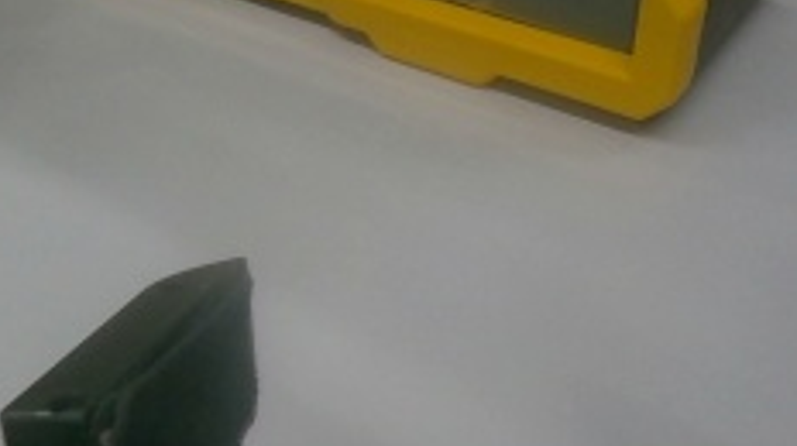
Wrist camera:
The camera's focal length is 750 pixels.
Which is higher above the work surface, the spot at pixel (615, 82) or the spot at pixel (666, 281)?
the spot at pixel (615, 82)
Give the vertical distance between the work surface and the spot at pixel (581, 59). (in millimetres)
23 mm
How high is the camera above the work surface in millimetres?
159 mm
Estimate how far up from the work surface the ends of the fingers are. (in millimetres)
75 mm
